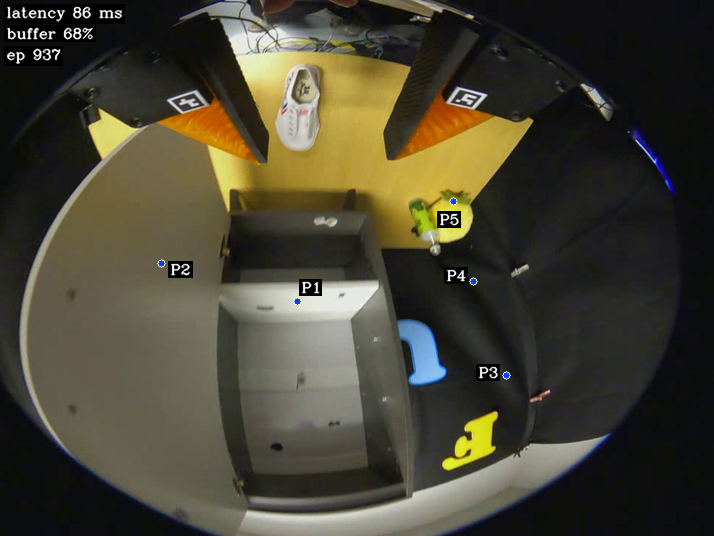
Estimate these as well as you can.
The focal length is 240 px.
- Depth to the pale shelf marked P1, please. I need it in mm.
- Approx. 539 millimeters.
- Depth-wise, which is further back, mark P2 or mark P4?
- Mark P4.
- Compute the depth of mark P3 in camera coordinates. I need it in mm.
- Approx. 768 millimeters.
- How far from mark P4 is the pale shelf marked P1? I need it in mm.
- Approx. 804 millimeters.
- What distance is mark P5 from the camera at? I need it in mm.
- Approx. 703 millimeters.
